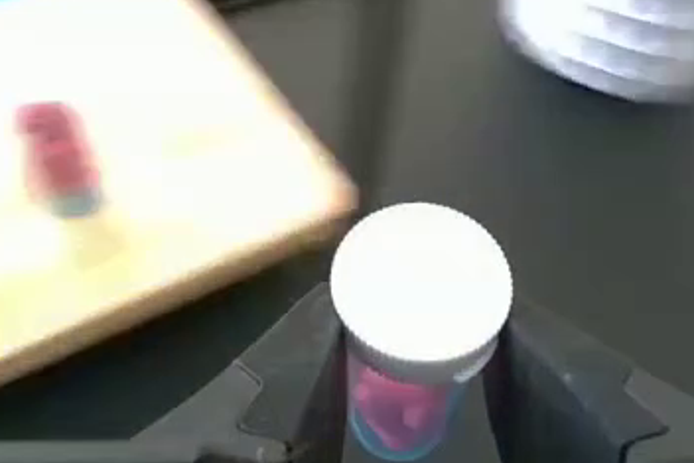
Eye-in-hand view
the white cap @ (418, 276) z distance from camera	91 mm.
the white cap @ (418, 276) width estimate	25 mm.
